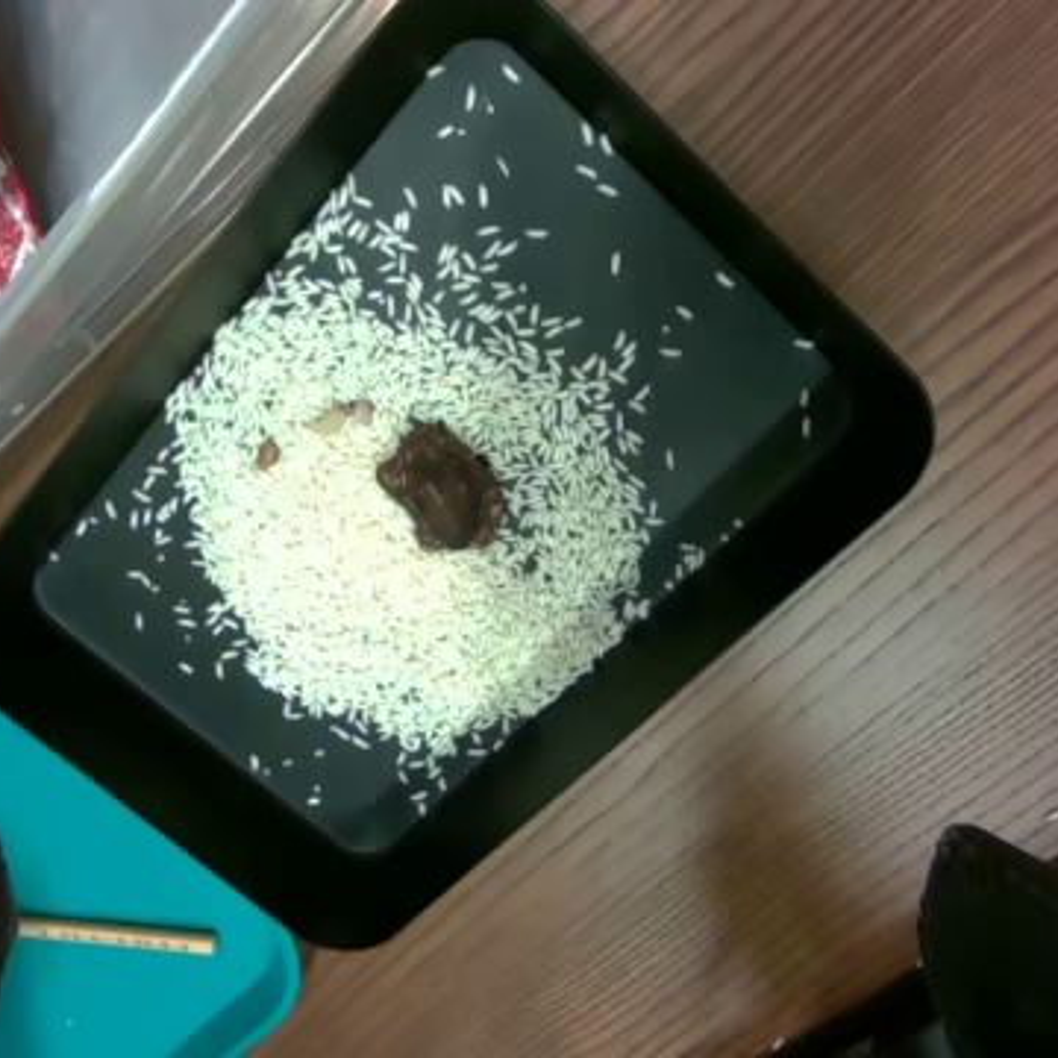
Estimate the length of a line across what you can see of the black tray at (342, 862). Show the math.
Physical span ≈ 27.8 cm
Edges: (111, 789), (716, 184)
Apparent span = √((716 − 111)² + (789 − 184)²) = 856 px
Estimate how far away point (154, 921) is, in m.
0.391
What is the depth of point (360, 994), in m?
0.397
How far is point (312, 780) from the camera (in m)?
0.361
